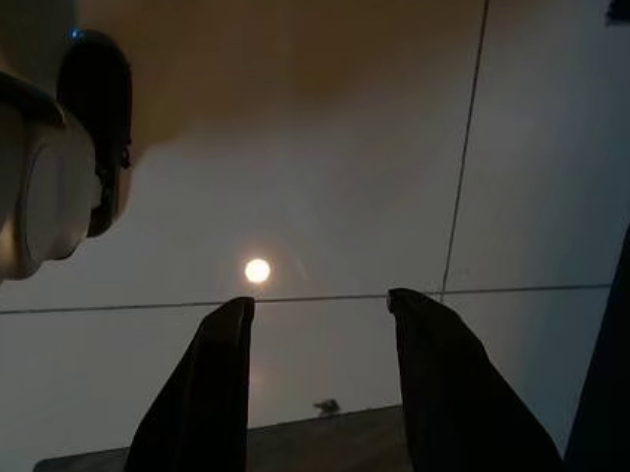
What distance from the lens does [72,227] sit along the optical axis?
32.7 cm

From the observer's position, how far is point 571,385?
75.6cm

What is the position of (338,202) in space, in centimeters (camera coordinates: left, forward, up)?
(-2.3, 62.3, 3.5)

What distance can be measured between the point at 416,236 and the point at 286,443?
0.962 ft

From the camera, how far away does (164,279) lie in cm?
62.0

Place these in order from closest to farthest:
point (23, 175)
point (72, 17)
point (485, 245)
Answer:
point (23, 175)
point (72, 17)
point (485, 245)

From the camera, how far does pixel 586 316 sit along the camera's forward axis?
0.723 meters

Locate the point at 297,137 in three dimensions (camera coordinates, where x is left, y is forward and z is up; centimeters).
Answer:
(1.8, 58.8, 9.7)

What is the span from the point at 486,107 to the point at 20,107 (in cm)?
47.6

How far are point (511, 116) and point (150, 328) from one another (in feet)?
1.422

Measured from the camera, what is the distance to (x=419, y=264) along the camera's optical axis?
2.188 ft

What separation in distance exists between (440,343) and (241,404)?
30 millimetres

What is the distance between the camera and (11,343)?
2.009ft

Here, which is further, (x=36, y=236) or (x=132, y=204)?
(x=132, y=204)

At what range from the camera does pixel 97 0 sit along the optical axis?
0.503m

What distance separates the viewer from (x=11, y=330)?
60.7 cm

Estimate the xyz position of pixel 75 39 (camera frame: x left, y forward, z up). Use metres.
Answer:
(0.210, 0.510, 0.172)

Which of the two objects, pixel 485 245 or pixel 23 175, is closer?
pixel 23 175

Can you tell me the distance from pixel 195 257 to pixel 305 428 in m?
0.256

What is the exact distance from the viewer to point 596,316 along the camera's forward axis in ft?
2.379

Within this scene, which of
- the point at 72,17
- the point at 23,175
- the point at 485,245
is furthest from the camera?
the point at 485,245

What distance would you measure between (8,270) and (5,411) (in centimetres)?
49.7

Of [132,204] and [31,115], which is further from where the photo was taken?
[132,204]
